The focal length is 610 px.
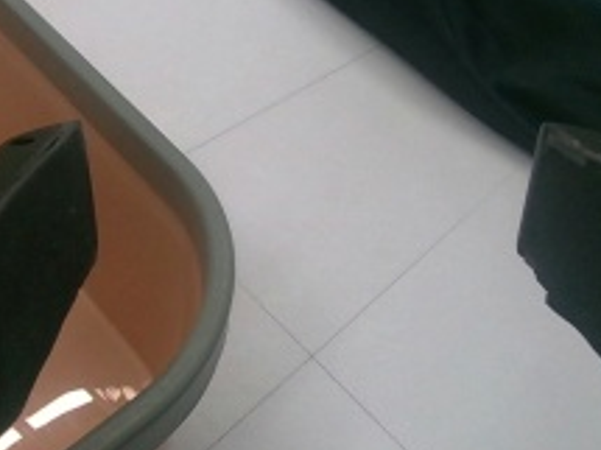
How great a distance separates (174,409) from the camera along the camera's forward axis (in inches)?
3.71

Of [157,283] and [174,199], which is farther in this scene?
[157,283]

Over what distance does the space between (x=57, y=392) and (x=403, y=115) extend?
0.614 ft

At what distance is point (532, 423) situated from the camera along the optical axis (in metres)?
0.197

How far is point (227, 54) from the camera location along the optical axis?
0.279m

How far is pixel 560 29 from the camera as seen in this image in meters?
0.277

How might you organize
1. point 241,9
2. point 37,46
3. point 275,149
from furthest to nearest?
point 241,9, point 275,149, point 37,46

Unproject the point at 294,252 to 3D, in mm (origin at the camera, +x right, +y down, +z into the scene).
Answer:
(-2, 10, 217)

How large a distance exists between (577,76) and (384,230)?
113mm

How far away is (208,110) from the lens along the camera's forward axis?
0.252m

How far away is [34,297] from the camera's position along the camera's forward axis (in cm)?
8.6

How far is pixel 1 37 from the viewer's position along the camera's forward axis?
0.151 meters

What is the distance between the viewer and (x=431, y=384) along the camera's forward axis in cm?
19.8

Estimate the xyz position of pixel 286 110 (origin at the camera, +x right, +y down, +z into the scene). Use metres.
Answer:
(-0.006, -0.050, 0.263)

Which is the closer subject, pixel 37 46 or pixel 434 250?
pixel 37 46

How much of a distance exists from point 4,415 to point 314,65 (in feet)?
0.771

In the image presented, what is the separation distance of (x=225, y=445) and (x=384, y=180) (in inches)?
4.99

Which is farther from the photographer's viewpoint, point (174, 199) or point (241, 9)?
point (241, 9)

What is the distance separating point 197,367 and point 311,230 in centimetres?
13.2

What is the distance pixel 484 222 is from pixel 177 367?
18.1cm

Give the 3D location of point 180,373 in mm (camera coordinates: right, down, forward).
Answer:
(-19, 23, 95)

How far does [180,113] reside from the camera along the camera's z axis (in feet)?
0.813

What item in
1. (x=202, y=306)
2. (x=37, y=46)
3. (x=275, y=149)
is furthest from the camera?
(x=275, y=149)
